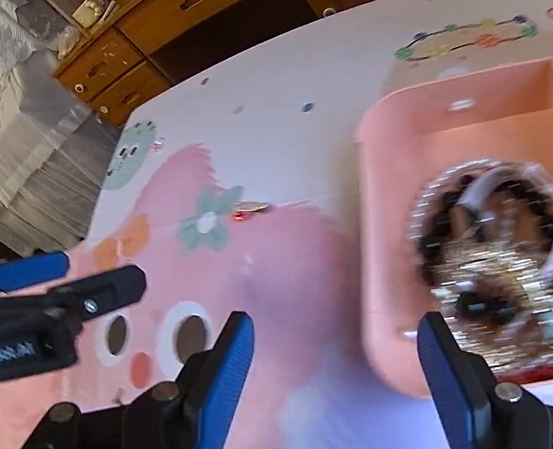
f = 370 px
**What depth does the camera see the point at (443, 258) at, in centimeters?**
18.1 centimeters

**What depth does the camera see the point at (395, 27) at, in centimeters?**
30.9 centimeters

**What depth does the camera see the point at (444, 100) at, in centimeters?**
20.8 centimeters

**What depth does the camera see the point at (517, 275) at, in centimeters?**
13.6 centimeters

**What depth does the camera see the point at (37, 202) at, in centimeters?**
148.1 centimeters

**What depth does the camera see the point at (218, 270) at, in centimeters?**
29.5 centimeters

